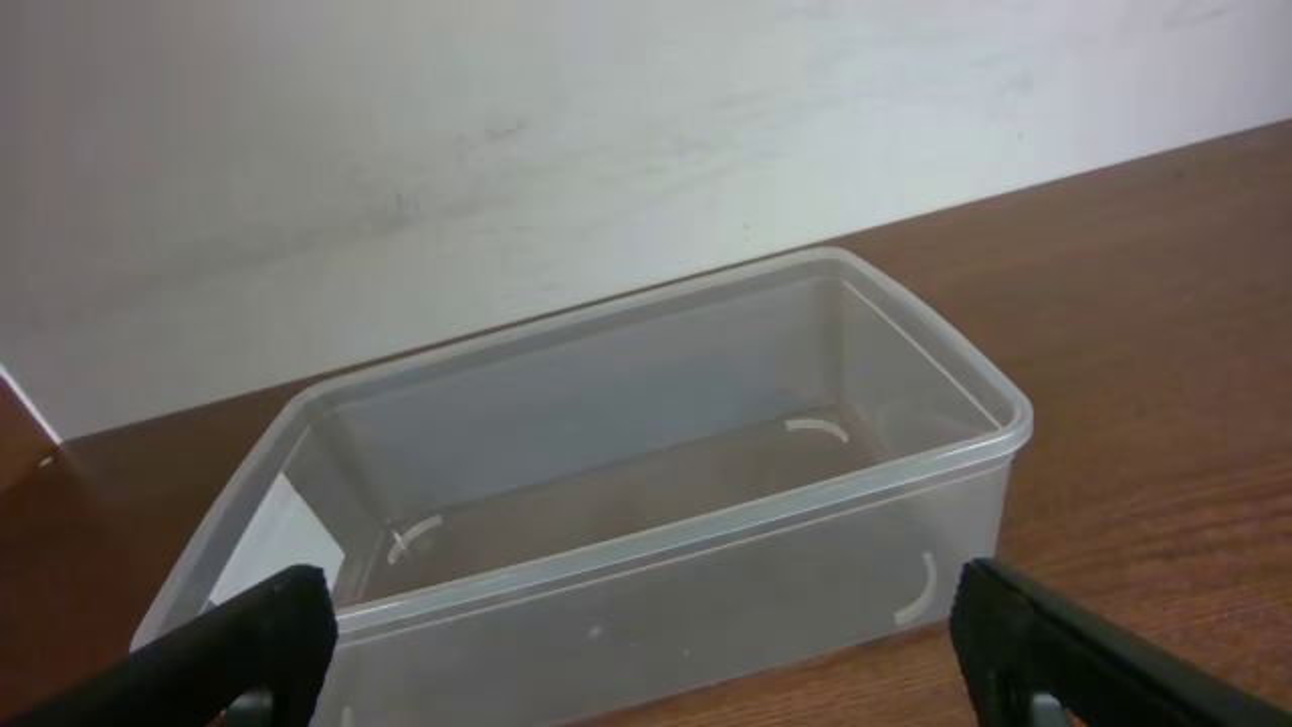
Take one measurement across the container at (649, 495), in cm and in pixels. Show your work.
True span ≈ 31.7 cm
Edge pixels: (139, 631), (1022, 396)
Span in pixels = √((1022 - 139)² + (631 - 396)²) = 914 px
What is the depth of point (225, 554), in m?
0.271
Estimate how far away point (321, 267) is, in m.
0.592
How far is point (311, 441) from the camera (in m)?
0.353
